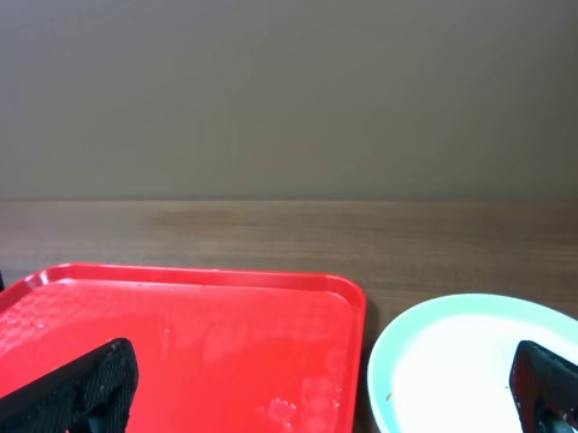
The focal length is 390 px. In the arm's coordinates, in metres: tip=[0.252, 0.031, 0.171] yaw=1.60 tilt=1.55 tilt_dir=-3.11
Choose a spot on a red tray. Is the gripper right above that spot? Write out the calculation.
Red tray: pixel (246, 337)
Going straight down, the gripper lands: below the image
Offset right in the image ≈ -0.085 m
Offset up in the image ≈ 0.203 m
Image right, in the arm's axes = (cos(yaw), sin(yaw)) = (cos(1.60), sin(1.60)) = (-0.029, 1.000)
Image up, in the arm's axes = (-sin(yaw), cos(yaw)) = (-1.000, -0.029)
Move = offset right * image right + offset up * image up = -0.085 * (-0.029, 1.000) + 0.203 * (-1.000, -0.029) = (-0.201, -0.091) m
Target = tip + move = (0.252, 0.031) + (-0.201, -0.091) = (0.051, -0.060) m
Length of the move = sqrt((-0.201)^2 + (-0.091)^2) = 0.221 m
Lined up (within 0.02 m)? 0.221 >= 0.02, so no
